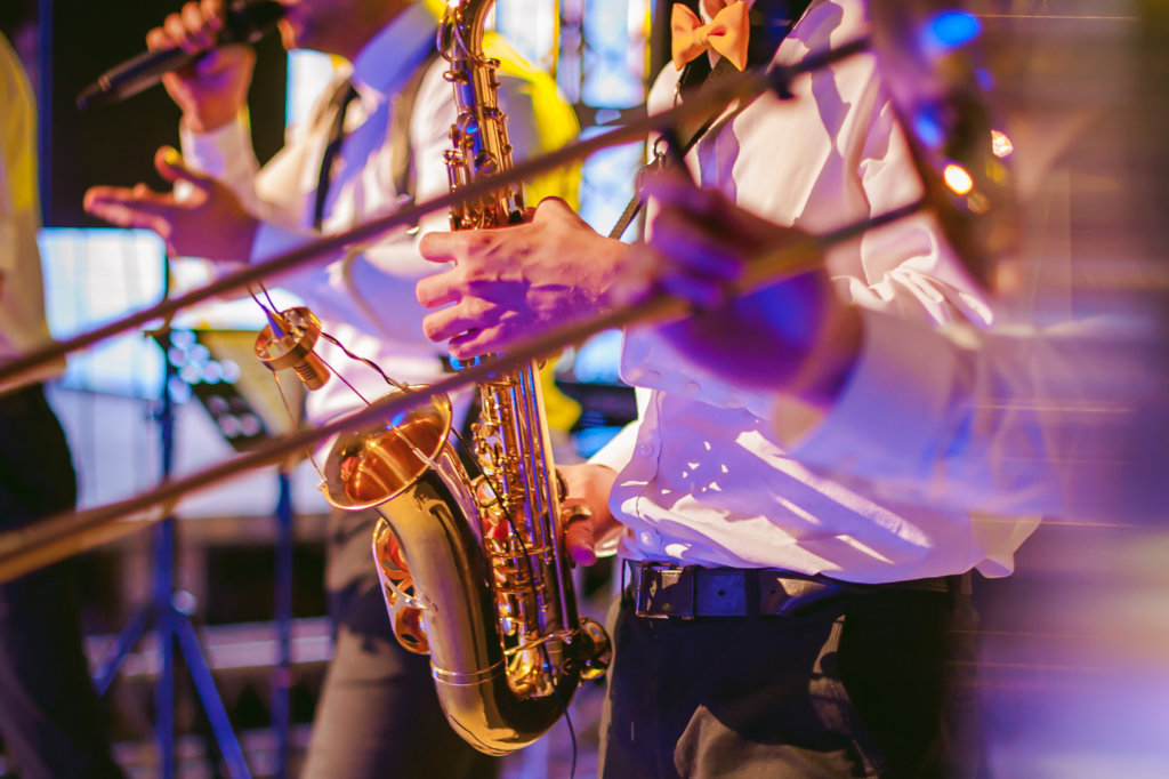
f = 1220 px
- viewer distance to the dark gray trousers near [796, 691]: 112.0 cm
- the trouser waistband near [749, 591] z-depth: 116.4 cm
